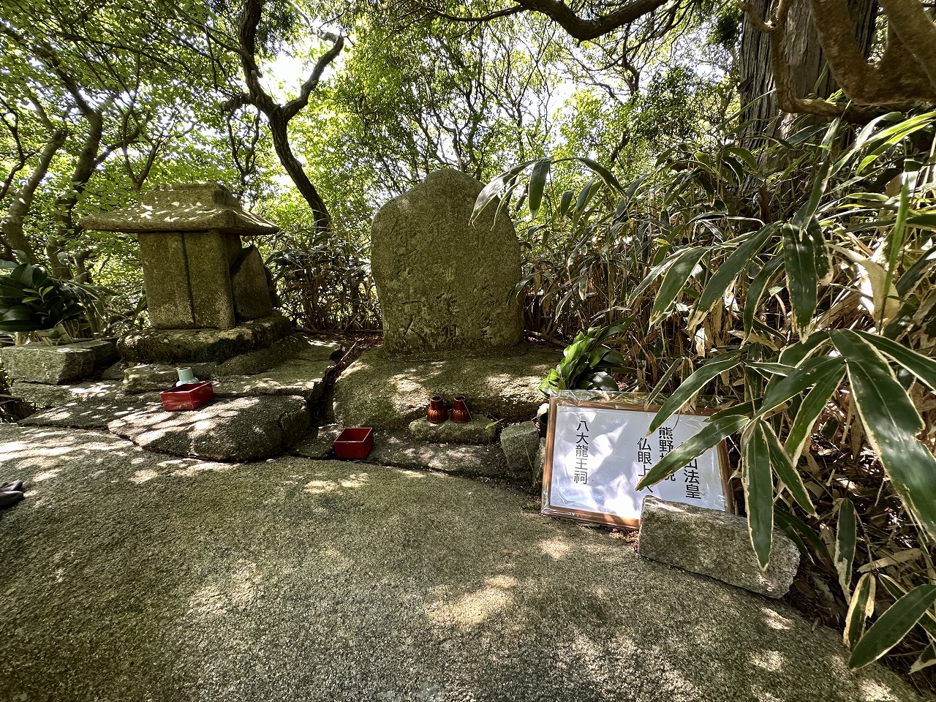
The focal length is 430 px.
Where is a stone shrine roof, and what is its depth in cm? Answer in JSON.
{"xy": [183, 213], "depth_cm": 171.3}
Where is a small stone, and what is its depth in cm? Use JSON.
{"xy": [714, 547], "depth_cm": 82.3}
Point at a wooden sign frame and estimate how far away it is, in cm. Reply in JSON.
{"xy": [601, 515], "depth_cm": 99.2}
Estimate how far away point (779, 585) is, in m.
0.787
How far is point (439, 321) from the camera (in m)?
1.796
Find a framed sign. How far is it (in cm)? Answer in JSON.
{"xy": [621, 461], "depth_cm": 103.7}
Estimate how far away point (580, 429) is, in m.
1.103
